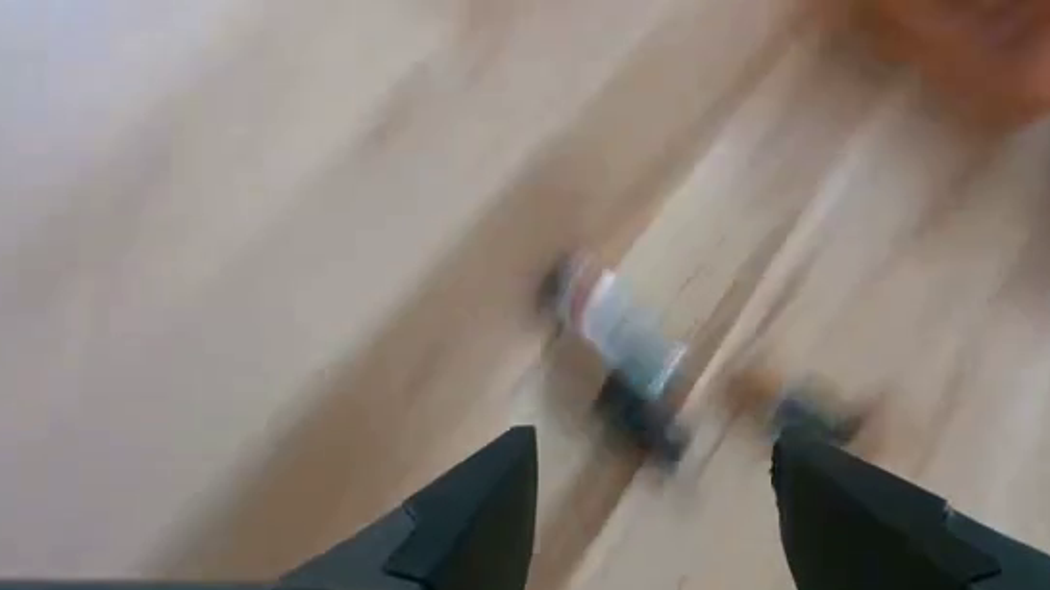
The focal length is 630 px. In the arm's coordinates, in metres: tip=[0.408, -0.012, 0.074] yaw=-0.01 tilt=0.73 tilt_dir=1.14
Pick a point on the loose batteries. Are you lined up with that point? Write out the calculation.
Loose batteries: at (622, 350)
Where the gripper would land if it went straight down: (541, 496)
Offset right in the picture ≈ 0.026 m
Offset up in the picture ≈ 0.048 m
Picture right, in the arm's axes = (cos(yaw), sin(yaw)) = (cos(-0.01), sin(-0.01)) = (1.000, -0.010)
Picture up, in the arm's axes = (-sin(yaw), cos(yaw)) = (0.010, 1.000)
Move = offset right · picture right + offset up · picture up = 0.026 · (1.000, -0.010) + 0.048 · (0.010, 1.000) = (0.026, 0.048) m
New position = tip + move = (0.408, -0.012) + (0.026, 0.048) = (0.434, 0.036) m
Distance to move = √(0.026² + 0.048²) = 0.055 m
Lined up (within 0.02 m)? 0.055 ≥ 0.02, so no
